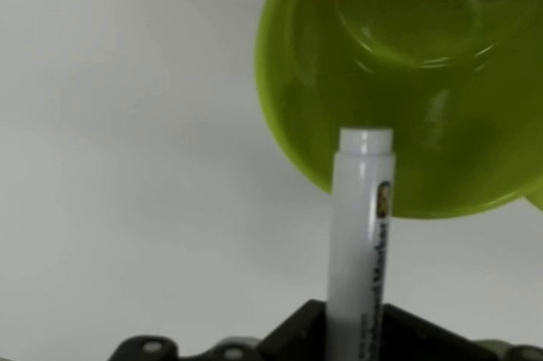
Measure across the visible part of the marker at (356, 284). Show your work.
Actual size ≈ 1.4 cm
Endpoints: (327, 283), (383, 286)
Size in the image = √((383 - 327)² + (286 - 283)²) = 56 px
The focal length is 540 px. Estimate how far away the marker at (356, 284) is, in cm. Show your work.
Depth = focal length · actual size / size in the image = 540 · 1.4 / 56 = 13.5 cm
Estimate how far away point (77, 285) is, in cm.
39.9
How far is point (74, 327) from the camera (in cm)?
44.3
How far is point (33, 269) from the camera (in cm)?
40.0
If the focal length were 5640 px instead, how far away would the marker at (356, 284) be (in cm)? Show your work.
Depth = focal length · actual size / size in the image = 5640 · 1.4 / 56 = 141.0 cm
